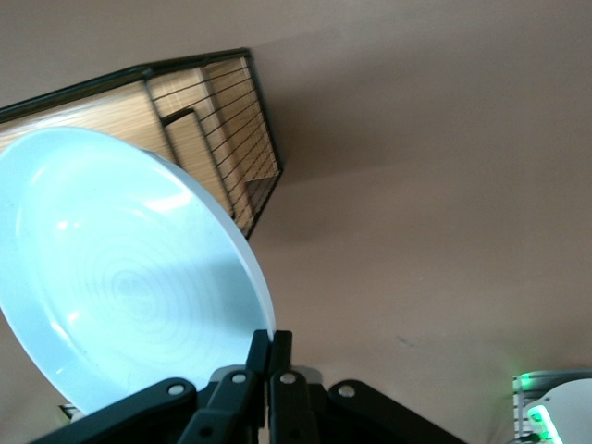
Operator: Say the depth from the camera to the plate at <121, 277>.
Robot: 6.9 inches
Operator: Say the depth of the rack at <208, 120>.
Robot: 11.6 inches
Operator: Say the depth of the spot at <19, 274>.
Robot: 7.3 inches
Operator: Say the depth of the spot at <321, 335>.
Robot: 25.1 inches
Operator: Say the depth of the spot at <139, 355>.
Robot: 7.6 inches
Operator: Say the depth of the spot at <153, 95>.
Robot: 9.1 inches
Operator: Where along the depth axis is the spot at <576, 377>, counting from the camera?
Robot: 23.3 inches
